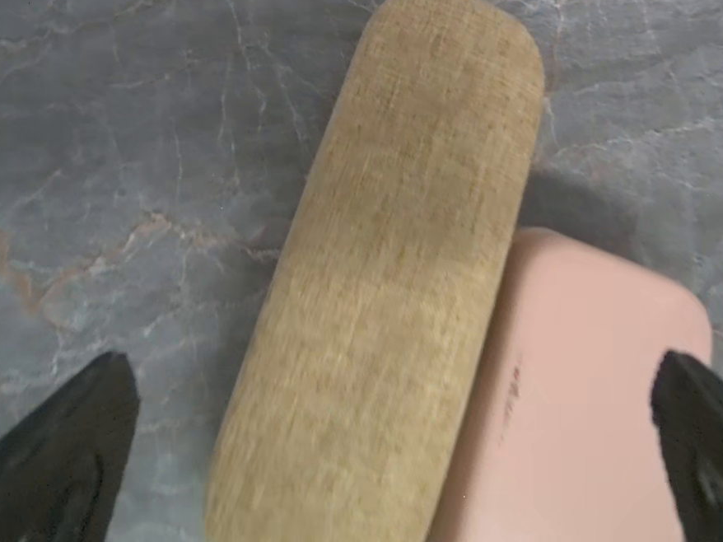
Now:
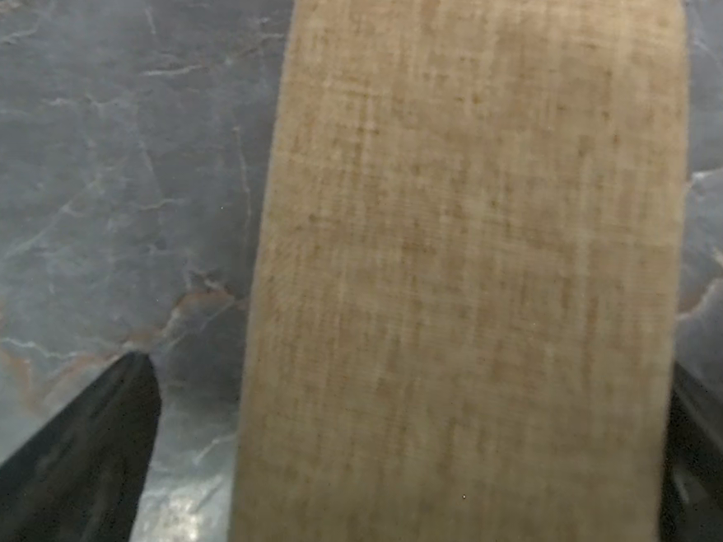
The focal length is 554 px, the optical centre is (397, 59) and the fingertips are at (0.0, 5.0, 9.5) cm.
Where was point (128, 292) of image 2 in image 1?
[99, 225]
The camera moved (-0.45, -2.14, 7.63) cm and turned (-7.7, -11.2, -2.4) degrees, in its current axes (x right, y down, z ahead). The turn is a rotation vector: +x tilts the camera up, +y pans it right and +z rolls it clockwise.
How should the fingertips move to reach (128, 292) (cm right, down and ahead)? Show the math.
Match in image 1: (99, 225)
Lens distortion: small
Corrected for the turn = (99, 225) rotated by (7.7, 11.2, 2.4) degrees = (229, 128)
Parallax in y = 128 − 292 = -164 px
Pixels from centre = 128 − 59 = 69 px
Depth = (focal length × move down − pixels from centre × move ahead) ÷ parallax = (554 × (-2.14) − 69 × 7.63) ÷ (-164) = (-1185.56 − 526.47) ÷ (-164) = -1712.03 ÷ (-164) = 10.4 cm
Right of the camera ≈ -5.1 cm
Down from the camera ≈ 4.1 cm
Offset = (right, down, depth) − fingertips = (-5.1, 4.1, 10.4) − (0.0, 5.0, 9.5) = (-5.1, -0.9, 0.9) cm
If I closed now, would that point be between the fingertips? no
